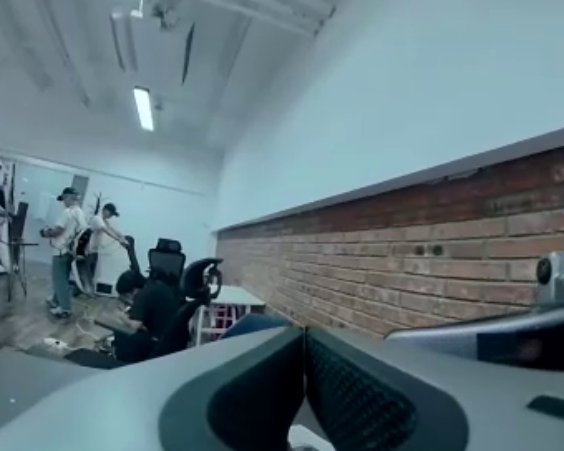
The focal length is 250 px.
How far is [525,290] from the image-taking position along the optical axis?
46.8 centimetres

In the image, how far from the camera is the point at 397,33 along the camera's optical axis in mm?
829

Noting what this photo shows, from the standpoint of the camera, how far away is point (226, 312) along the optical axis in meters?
1.958

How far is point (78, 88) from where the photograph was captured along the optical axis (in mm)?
3654

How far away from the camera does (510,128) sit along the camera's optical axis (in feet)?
1.433

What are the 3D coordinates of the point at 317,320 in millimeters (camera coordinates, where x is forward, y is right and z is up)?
(1297, 185, -513)

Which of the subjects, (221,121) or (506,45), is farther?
(221,121)

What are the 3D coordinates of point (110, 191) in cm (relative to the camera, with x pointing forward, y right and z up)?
(448.5, -342.0, 62.5)

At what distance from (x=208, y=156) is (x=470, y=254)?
530.0 centimetres

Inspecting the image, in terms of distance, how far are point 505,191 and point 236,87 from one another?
3.319 meters

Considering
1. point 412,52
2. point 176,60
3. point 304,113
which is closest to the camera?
point 412,52

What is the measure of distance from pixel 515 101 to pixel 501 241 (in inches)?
14.58

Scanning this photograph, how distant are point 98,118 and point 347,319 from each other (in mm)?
5899

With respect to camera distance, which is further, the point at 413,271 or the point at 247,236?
the point at 247,236

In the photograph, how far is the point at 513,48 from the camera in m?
0.403

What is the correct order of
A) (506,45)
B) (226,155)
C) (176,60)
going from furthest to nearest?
(226,155) > (176,60) > (506,45)

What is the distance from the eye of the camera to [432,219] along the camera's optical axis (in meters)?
0.773

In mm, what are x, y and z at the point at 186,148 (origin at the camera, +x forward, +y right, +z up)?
(5046, -2046, 1616)

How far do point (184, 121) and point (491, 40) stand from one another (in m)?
4.807

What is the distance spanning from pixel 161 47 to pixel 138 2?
476 millimetres

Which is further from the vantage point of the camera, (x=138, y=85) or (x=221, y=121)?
(x=221, y=121)

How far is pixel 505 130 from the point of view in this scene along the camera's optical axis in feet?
1.476

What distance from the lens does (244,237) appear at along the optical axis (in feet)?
9.684
